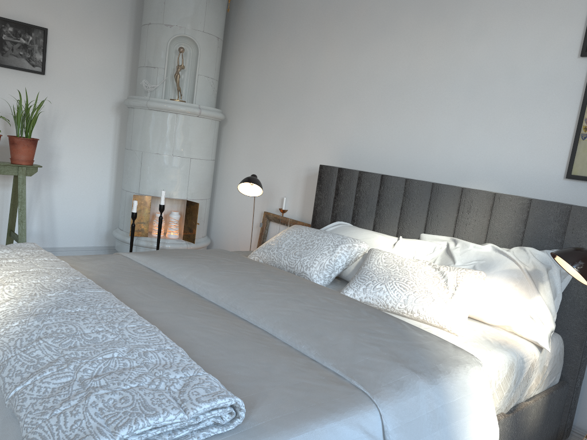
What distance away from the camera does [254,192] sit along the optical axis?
3120 millimetres

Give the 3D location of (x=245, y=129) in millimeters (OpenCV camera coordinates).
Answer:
(-382, -800, 4056)

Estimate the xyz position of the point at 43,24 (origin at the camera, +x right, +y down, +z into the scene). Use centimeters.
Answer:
(-182, -149, 370)

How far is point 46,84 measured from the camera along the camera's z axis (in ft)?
12.4

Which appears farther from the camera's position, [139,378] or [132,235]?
[132,235]

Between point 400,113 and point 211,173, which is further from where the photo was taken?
point 211,173

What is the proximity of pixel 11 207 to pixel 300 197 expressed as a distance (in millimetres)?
1983

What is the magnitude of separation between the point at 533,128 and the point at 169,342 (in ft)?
6.48

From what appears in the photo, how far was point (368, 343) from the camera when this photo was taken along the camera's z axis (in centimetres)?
152

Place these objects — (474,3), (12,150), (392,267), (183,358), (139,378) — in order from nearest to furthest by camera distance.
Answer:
1. (139,378)
2. (183,358)
3. (392,267)
4. (474,3)
5. (12,150)

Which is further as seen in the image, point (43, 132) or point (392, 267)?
point (43, 132)

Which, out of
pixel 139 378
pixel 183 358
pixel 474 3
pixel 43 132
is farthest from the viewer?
pixel 43 132

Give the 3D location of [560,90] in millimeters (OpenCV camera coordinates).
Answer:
(1209, -631, 2303)

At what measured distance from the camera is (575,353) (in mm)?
2104

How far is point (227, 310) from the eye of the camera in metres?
1.75

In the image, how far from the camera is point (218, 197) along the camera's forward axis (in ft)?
14.3

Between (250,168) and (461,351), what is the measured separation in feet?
8.78

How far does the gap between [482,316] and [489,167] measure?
0.87m

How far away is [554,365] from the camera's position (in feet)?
6.63

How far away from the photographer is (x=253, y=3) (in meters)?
3.98

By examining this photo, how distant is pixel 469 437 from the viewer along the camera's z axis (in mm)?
1386

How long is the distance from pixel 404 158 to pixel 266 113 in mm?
1352

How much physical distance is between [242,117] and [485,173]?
7.03ft
